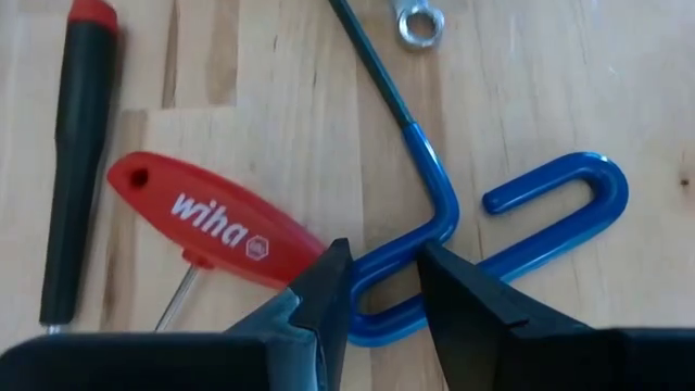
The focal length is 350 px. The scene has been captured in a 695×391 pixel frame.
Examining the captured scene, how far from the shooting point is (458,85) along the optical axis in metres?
0.107

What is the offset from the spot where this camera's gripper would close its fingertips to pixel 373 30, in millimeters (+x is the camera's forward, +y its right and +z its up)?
(0, -5, 70)

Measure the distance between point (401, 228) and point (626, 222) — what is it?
0.065m

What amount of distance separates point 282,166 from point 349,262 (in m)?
0.035

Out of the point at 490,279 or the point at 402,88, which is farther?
the point at 402,88

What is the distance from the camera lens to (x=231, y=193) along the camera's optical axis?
0.090 m

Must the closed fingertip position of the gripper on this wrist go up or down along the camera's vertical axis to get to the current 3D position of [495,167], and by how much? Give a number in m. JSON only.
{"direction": "up", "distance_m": 0.027}

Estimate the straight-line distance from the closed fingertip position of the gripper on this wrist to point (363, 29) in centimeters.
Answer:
7.1

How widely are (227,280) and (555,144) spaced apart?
4.09 inches

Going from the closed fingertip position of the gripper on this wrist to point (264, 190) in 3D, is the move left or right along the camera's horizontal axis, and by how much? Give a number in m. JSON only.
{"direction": "left", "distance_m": 0.037}

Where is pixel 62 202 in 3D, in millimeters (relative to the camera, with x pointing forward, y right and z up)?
(98, -82, -2)

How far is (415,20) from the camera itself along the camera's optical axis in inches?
4.27

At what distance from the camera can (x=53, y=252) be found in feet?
0.316

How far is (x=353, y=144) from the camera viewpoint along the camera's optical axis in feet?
0.344

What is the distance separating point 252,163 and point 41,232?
2.53 inches

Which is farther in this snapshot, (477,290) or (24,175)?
(24,175)

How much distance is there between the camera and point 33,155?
104mm

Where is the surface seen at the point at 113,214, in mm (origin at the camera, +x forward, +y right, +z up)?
(103, -71, -5)

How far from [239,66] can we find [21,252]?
0.272ft

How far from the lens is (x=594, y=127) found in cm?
10.4

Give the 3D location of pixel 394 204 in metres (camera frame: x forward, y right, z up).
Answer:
(0.102, 0.012, -0.003)

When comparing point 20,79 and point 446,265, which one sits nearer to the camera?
point 446,265

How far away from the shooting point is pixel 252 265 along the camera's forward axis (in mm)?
89

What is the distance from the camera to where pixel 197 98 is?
0.107 meters
